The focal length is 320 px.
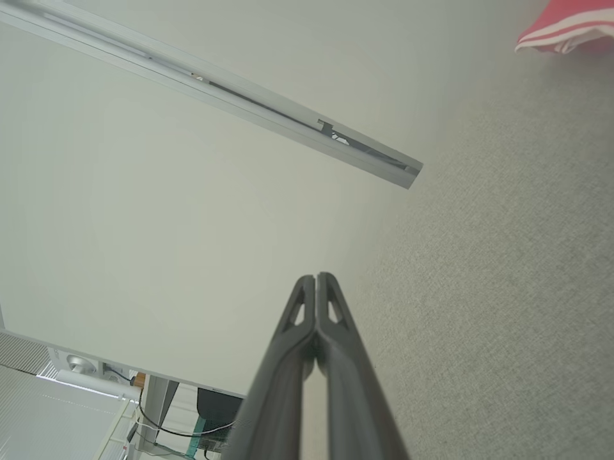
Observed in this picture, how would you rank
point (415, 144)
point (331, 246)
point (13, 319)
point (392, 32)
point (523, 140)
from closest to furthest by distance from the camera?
1. point (523, 140)
2. point (392, 32)
3. point (415, 144)
4. point (331, 246)
5. point (13, 319)

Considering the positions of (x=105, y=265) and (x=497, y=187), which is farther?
(x=105, y=265)

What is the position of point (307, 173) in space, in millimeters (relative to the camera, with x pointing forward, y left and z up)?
(764, 1, 134)

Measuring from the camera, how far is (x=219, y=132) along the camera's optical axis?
72.9cm

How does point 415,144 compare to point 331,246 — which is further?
point 331,246

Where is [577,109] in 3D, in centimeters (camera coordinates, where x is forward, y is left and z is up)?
(20.7, -18.0, 8.1)

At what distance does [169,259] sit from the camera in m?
0.898

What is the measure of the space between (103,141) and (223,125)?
290 mm

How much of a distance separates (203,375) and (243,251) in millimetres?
591

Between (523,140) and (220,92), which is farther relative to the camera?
(220,92)

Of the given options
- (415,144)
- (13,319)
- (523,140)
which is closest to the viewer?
(523,140)

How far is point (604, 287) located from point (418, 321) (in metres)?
0.148

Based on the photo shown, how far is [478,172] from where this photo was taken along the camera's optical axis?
28.6 cm

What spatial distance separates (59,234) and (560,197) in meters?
1.089

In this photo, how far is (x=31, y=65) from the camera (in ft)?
2.212

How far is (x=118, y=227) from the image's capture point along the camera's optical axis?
0.854 metres

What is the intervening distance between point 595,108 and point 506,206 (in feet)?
0.256

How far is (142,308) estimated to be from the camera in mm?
991

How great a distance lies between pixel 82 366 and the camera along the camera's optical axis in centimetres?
144.4

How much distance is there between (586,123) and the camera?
19.7 cm

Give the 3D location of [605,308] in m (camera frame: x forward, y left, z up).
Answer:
(0.145, -0.147, -0.039)

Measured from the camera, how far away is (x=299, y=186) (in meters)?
0.780

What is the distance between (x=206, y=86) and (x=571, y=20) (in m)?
0.651
